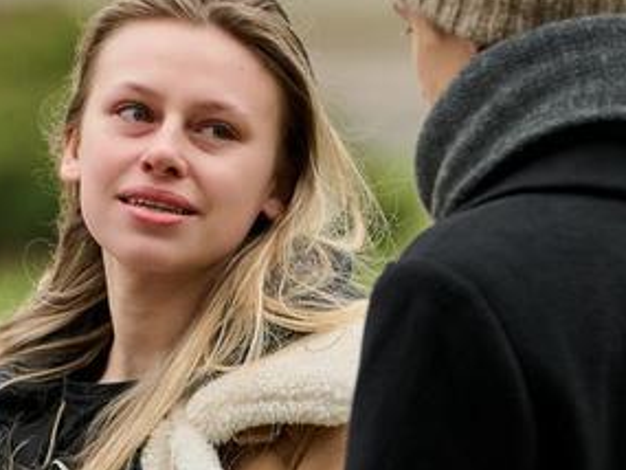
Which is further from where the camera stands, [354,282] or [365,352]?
[354,282]

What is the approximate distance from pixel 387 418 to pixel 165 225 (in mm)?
1310

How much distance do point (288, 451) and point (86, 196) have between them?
44 centimetres

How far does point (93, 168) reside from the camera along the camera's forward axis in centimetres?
548

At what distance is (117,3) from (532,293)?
5.32 feet

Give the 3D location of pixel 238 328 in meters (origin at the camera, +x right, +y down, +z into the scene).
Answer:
(-0.08, 0.10, 5.43)

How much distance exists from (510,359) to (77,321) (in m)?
1.92

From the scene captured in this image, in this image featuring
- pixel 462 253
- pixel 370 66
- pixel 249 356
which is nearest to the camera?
pixel 462 253

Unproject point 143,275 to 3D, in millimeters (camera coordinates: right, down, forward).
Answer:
(-194, 47, 5599)

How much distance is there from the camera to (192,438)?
5.24 meters

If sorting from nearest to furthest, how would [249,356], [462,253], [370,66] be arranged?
[462,253] < [249,356] < [370,66]

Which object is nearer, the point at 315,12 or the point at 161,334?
the point at 161,334

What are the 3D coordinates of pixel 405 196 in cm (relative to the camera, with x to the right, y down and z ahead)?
(43, -18, 2257)

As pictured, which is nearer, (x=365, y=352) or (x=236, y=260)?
(x=365, y=352)

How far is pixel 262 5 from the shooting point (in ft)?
18.4

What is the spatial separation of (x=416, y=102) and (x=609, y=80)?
35.2 m

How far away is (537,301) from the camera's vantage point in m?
4.16

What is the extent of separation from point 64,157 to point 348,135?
992 mm

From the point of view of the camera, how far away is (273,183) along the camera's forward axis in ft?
18.6

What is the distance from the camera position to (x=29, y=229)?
2642 centimetres

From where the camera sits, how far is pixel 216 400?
5.26m

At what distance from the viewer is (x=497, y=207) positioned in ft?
14.1

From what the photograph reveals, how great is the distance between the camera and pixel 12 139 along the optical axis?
2656 centimetres
